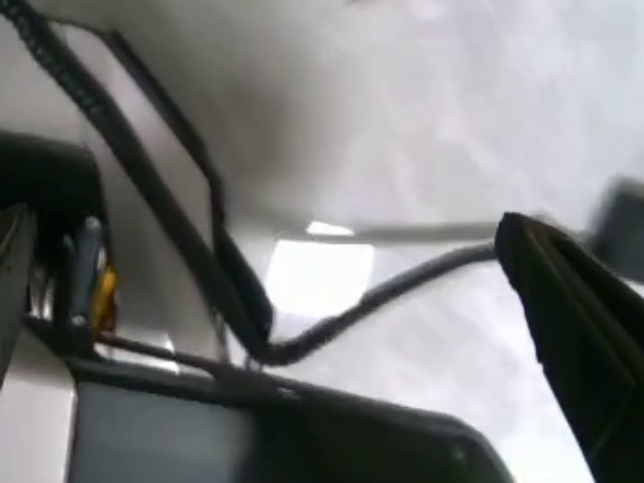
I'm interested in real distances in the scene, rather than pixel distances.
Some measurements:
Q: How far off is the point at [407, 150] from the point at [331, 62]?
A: 135 mm.
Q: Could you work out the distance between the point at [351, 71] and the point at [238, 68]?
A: 128 mm.
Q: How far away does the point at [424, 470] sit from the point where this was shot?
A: 394 mm.
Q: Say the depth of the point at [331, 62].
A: 699 mm.
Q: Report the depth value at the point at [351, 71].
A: 704 mm.
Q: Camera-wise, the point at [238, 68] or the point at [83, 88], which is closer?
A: The point at [83, 88].
